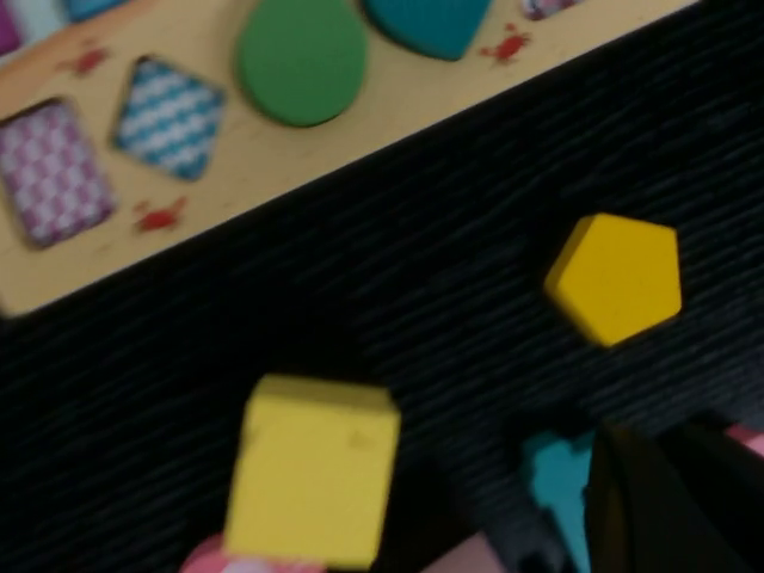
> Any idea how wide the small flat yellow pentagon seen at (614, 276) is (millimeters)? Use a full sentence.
The width of the small flat yellow pentagon seen at (614, 276) is 36mm.
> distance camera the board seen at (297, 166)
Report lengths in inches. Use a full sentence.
The estimated depth of the board seen at (297, 166) from the camera is 9in.
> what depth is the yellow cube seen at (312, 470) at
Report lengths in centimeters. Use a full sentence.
From the lens, the yellow cube seen at (312, 470) is about 19cm away.
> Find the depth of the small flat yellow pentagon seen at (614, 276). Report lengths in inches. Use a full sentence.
From where the picture was taken, the small flat yellow pentagon seen at (614, 276) is about 8in away.
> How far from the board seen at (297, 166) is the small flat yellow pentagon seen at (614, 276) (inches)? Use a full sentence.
The real-world distance between the small flat yellow pentagon seen at (614, 276) and the board seen at (297, 166) is approximately 4in.
